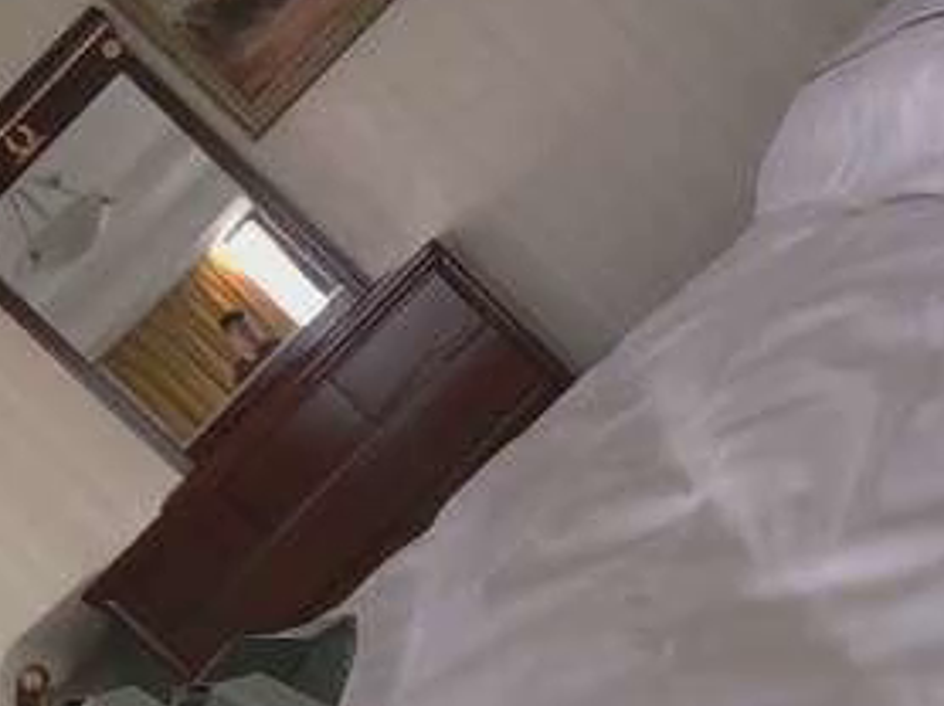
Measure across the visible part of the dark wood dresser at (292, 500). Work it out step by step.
Actual size: about 114.6 cm
Opposite edges: (149, 644), (495, 298)
Size in pixels = sqrt((495 - 149)^2 + (644 - 298)^2) = 489 px
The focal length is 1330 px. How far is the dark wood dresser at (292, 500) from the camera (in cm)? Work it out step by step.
Depth = focal length * actual size / size in pixels = 1330 * 114.6 / 489 = 311.7 cm
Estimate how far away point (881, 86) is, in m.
1.11
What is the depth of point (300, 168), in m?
3.45
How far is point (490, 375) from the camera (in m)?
3.08
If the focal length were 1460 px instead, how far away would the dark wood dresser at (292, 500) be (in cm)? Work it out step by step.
Depth = focal length * actual size / size in pixels = 1460 * 114.6 / 489 = 342.2 cm
